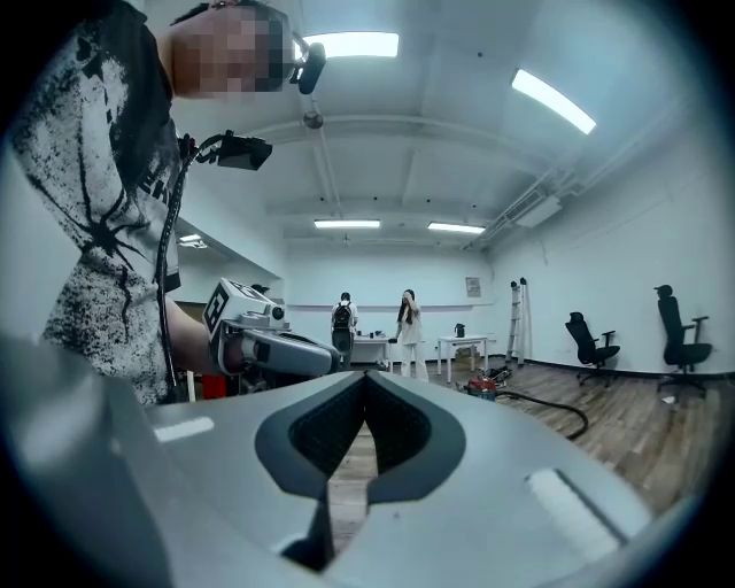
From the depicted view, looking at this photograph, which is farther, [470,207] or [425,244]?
[425,244]

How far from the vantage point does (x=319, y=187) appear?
115.74 inches

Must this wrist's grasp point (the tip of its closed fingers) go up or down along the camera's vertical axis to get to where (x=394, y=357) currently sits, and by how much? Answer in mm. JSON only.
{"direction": "down", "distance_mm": 1659}

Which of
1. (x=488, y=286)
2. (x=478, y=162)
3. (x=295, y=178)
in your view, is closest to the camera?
(x=478, y=162)

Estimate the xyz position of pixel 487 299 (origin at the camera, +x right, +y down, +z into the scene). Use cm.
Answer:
(332.9, 33.7, 423.6)

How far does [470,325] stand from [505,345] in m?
1.072

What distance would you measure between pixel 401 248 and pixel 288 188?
295.2 cm

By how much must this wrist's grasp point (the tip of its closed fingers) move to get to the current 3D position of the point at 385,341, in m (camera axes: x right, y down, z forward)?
(0.367, 1.032, 3.234)

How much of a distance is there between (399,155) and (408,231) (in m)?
2.031

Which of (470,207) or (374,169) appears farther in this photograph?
(470,207)

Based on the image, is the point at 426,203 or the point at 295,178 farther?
the point at 426,203

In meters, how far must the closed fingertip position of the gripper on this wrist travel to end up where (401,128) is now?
2.757

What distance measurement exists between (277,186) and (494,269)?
5.650 m

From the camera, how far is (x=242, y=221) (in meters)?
2.643

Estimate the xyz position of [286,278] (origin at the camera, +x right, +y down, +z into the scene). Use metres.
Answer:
(-2.070, -0.219, 4.220)

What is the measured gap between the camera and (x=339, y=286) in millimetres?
4219

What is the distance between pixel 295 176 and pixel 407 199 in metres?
2.141

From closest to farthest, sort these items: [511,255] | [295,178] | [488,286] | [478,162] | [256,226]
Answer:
1. [478,162]
2. [295,178]
3. [256,226]
4. [511,255]
5. [488,286]

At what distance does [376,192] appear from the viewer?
306.3 centimetres

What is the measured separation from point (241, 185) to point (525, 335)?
639.9 centimetres

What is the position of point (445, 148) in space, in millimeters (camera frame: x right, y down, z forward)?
(1161, -2064, 2053)

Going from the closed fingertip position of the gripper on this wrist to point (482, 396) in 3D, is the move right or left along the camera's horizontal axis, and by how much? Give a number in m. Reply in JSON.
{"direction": "right", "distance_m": 1.175}

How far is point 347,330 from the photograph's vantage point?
2881 mm

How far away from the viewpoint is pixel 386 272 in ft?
14.085

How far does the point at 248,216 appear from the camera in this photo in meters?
2.781

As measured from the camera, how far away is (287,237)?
13.335 feet

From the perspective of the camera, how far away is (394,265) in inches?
170.28
